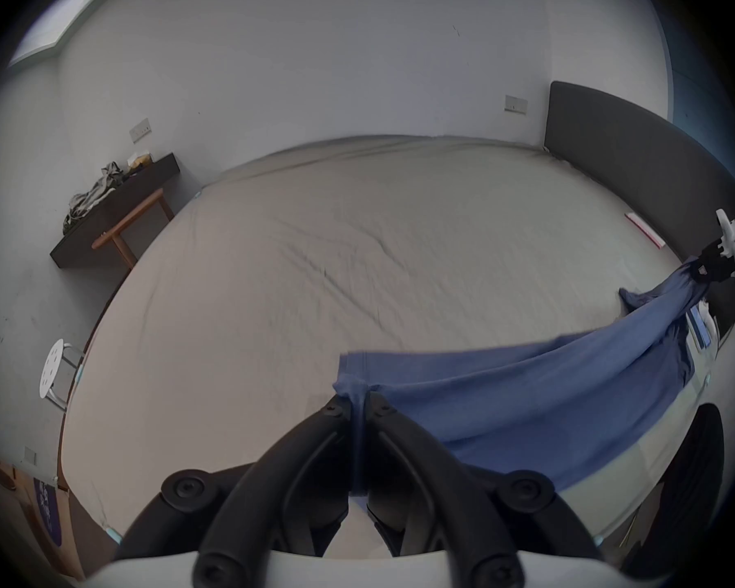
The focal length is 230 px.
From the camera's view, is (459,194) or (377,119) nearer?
(459,194)

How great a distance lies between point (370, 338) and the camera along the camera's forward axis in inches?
11.01

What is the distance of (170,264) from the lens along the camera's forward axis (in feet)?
1.460

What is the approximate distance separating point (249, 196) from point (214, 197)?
223 mm

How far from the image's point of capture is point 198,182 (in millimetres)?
1032

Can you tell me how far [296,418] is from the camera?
0.715 feet

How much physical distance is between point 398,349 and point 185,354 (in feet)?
1.029

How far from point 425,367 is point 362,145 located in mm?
1003

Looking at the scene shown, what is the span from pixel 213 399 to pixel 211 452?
69 millimetres

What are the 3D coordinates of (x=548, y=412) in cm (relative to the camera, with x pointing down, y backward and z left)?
(12.2, -17.3, -18.9)

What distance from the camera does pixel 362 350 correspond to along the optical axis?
0.269 metres

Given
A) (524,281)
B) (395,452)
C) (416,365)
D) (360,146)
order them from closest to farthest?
(395,452), (416,365), (524,281), (360,146)

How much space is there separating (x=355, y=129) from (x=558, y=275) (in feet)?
3.689

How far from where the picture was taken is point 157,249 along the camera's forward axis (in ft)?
1.713

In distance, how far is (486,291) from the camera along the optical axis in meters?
0.313

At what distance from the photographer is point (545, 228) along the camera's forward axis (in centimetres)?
41.8

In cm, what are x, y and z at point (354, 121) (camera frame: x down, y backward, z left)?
(-87.2, -96.6, 5.6)

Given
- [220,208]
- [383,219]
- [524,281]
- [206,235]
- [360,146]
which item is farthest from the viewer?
[360,146]

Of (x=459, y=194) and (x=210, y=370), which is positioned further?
(x=459, y=194)

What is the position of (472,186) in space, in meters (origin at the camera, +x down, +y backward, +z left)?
(-0.297, -0.560, -0.295)

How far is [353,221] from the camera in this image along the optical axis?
0.464 metres

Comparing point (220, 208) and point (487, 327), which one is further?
point (220, 208)

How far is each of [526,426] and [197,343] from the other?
437 mm
